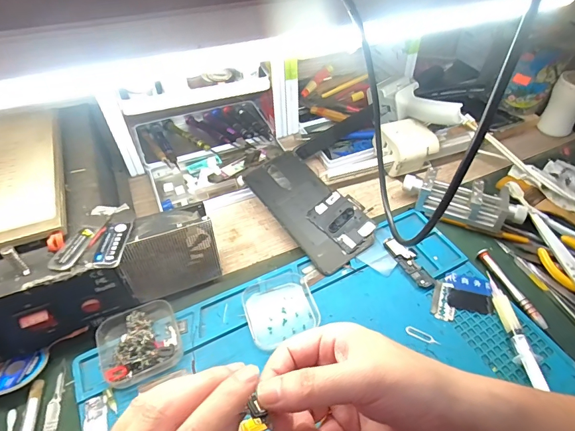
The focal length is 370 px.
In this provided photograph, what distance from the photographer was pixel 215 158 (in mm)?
510

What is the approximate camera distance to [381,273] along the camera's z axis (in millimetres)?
379

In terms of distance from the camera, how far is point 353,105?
0.570m

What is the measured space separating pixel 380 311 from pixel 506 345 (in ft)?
0.375

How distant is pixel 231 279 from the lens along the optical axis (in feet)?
1.287

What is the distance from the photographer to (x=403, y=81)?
52.0 centimetres

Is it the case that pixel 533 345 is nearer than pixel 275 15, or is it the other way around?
pixel 533 345

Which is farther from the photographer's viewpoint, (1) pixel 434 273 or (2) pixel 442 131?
(2) pixel 442 131

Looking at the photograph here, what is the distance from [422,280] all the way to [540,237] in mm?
152

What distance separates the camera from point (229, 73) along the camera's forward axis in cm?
47.3

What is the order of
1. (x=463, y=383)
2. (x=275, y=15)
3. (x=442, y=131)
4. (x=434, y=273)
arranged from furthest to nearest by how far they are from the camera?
(x=442, y=131) → (x=275, y=15) → (x=434, y=273) → (x=463, y=383)

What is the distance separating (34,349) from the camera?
1.085ft

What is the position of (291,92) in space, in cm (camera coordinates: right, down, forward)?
(0.6, -16.7, 50.4)

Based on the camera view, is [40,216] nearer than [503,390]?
No

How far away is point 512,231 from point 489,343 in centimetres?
15.5

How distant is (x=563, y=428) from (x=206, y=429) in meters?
0.203

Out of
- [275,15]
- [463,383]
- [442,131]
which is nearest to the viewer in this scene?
[463,383]

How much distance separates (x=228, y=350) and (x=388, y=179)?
29.4 centimetres

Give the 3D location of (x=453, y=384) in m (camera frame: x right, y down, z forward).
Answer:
(0.097, 0.099, 0.209)

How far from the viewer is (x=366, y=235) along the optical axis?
399 millimetres

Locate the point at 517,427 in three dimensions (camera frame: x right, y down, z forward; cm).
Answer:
(13.3, 12.2, 20.3)

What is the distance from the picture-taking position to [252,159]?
1.685ft

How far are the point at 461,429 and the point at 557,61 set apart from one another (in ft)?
1.725
